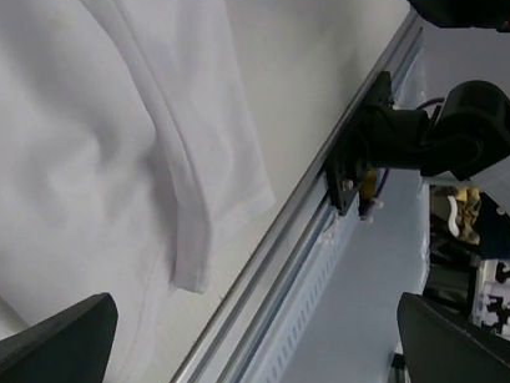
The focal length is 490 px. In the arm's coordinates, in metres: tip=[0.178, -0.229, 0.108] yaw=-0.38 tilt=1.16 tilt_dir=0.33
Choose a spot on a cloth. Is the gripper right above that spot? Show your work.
Cloth: at (11, 137)
Going straight down, the gripper lands at: (37, 260)
Gap right in the picture ≈ -0.005 m
Gap up in the picture ≈ 0.050 m
Picture right, in the arm's axes = (cos(yaw), sin(yaw)) = (cos(-0.38), sin(-0.38)) = (0.929, -0.371)
Picture up, in the arm's axes = (-sin(yaw), cos(yaw)) = (0.371, 0.929)
Move = gap right × picture right + gap up × picture up = -0.005 × (0.929, -0.371) + 0.050 × (0.371, 0.929) = (0.014, 0.048) m
New position = tip + move = (0.178, -0.229) + (0.014, 0.048) = (0.192, -0.181) m
Length of the move = √(0.014² + 0.048²) = 0.050 m
Lined up (within 0.02 m)? 0.050 ≥ 0.02, so no
